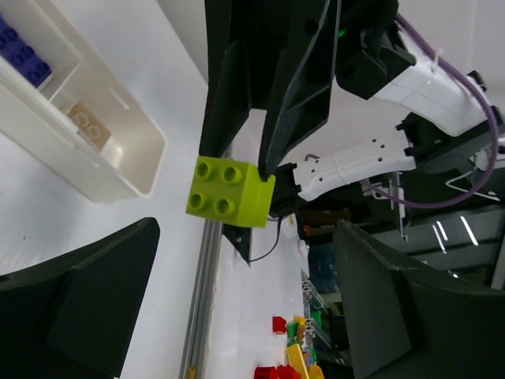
### Given that the yellow-green lego located at (229, 193) won't move, must the purple-blue lego located at (14, 50) go left or right to reach it?
right

### In screen terms, is the purple-blue lego located at (14, 50) up or down from the yellow-green lego located at (229, 193)?
up

### The purple-blue lego located at (14, 50) is fixed in place. Closer to the camera or farther from it: which way does the yellow-green lego located at (229, 193) have to go to reach it?
farther

